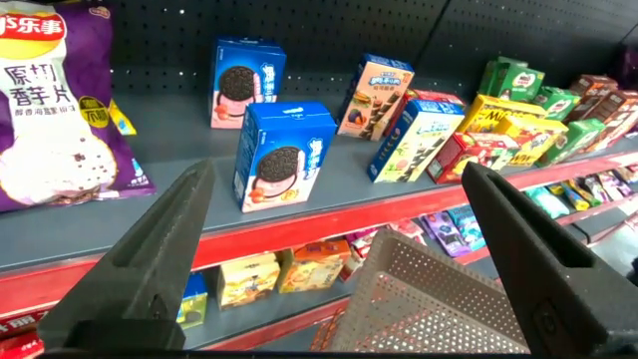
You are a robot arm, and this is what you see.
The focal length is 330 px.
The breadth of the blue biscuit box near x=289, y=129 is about 10.9 centimetres.
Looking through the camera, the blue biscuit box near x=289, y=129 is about 35.5 centimetres away.
